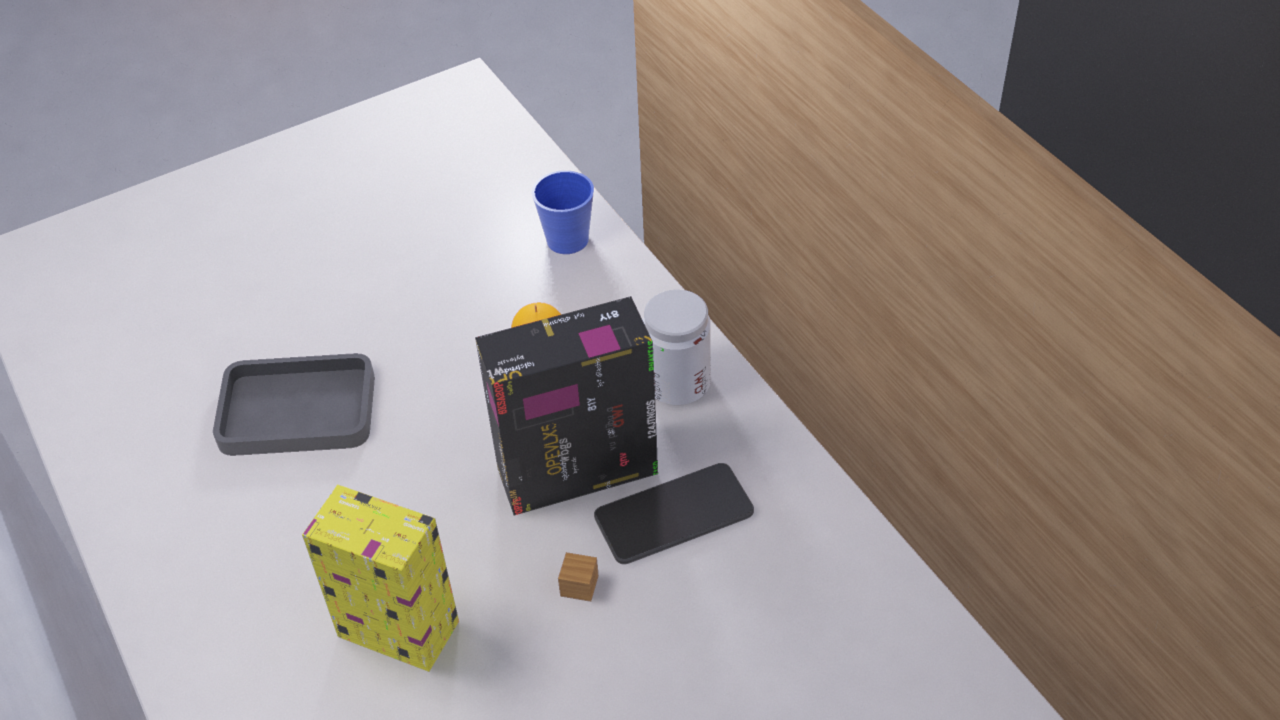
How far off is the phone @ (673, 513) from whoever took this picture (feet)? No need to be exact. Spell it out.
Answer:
Five feet
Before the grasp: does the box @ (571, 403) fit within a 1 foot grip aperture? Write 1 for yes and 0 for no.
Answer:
1
